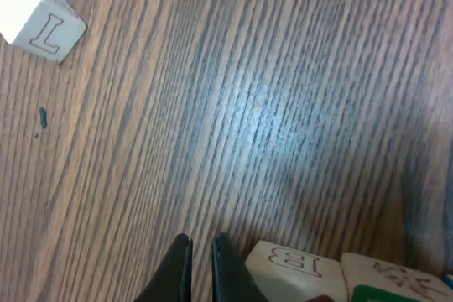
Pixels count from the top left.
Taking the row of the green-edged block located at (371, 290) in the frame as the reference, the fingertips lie above it.
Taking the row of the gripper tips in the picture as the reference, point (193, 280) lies below it.
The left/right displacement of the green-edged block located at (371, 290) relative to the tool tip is 0.05 m to the right.
